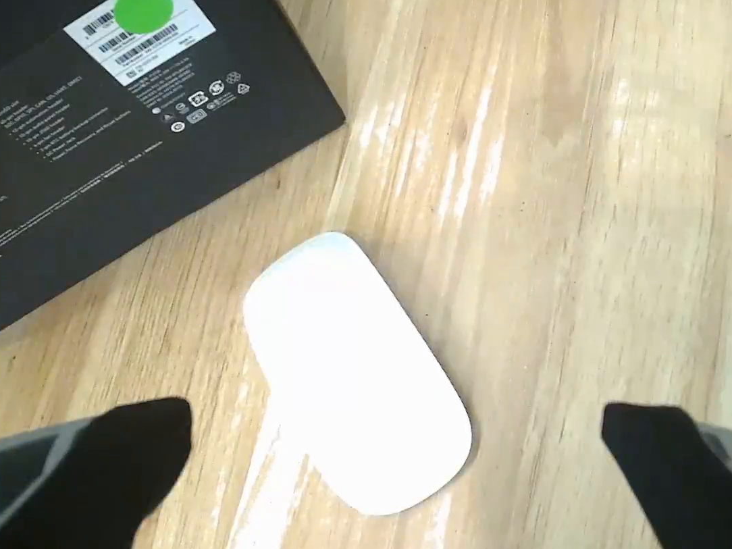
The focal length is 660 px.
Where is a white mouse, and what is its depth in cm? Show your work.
Position in the image: (362, 390)
Edge pixels: (274, 262), (428, 496)
Size in pixels = √((428 - 274)² + (496 - 262)²) = 280 px
Actual size ≈ 11.2 cm
Distance from the camera = focal length × actual size / size in pixels = 660 × 11.2 / 280 = 26.4 cm
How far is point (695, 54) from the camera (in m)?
0.270
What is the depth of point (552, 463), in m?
0.225
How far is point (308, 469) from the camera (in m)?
0.247
